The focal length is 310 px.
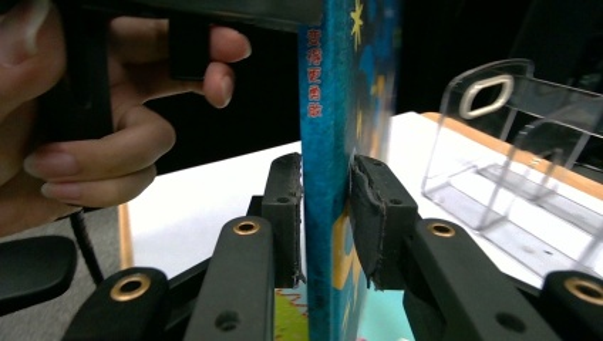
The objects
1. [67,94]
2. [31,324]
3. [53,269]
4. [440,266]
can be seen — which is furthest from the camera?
[31,324]

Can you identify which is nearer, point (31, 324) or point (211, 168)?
point (211, 168)

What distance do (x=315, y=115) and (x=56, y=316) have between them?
50.78 inches

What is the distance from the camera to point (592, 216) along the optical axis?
0.338 m

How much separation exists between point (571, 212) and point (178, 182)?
18.65 inches

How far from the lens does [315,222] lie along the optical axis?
0.293 ft

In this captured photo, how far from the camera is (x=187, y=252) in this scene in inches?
12.21

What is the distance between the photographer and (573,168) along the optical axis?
1596 mm

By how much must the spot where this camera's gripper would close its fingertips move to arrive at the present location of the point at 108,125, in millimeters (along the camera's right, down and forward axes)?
(-100, -28, 34)

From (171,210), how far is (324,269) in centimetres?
31.5

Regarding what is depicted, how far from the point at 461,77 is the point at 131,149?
30.3cm

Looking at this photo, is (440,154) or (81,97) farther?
(440,154)

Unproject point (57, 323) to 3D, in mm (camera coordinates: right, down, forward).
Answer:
(-764, 481, 963)

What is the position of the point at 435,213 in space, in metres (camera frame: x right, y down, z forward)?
(0.154, 0.050, 0.352)

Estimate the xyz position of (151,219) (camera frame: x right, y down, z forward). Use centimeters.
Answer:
(-17.1, 5.6, 35.2)

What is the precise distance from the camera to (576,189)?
0.381 metres

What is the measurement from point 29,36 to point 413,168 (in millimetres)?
414

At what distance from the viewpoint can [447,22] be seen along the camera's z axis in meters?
1.277

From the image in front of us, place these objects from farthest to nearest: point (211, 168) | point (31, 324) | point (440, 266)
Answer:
point (31, 324)
point (211, 168)
point (440, 266)

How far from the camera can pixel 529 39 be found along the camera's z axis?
120.1 centimetres

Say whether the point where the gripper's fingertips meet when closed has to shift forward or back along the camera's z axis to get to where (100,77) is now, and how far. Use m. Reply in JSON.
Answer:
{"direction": "forward", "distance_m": 0.024}

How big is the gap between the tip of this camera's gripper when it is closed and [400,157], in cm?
37.5

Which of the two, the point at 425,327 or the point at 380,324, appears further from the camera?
the point at 380,324

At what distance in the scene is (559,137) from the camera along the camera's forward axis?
12.04 inches

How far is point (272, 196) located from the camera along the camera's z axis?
0.078 metres

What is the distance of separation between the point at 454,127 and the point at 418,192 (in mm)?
90

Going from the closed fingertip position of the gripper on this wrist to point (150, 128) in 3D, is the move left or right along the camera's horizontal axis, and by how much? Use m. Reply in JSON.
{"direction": "left", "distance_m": 0.080}
